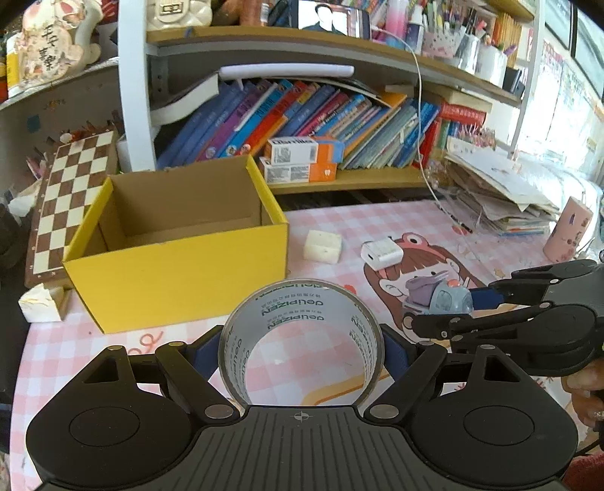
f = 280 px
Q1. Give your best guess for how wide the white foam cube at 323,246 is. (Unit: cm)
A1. Roughly 5.3 cm.

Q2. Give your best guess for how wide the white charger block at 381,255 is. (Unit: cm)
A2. Roughly 6.2 cm.

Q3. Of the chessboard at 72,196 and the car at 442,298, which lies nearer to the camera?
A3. I'd say the car.

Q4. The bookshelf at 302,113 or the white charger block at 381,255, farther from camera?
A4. Probably the bookshelf.

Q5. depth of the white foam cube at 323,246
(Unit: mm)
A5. The white foam cube at 323,246 sits about 399 mm away.

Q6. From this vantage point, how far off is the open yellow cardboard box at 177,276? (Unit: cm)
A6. Somewhere near 26.4 cm.

